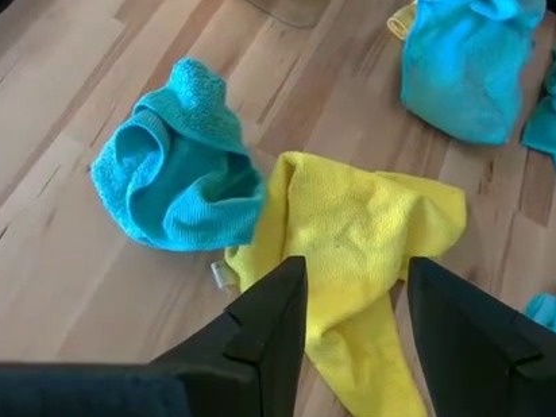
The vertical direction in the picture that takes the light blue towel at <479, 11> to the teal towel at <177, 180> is down.
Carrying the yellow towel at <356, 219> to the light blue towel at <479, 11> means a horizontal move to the right in the frame.
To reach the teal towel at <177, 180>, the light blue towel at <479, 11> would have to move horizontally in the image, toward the left.
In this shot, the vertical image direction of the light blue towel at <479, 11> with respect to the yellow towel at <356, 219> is up.
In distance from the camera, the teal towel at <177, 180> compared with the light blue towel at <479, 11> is closer.
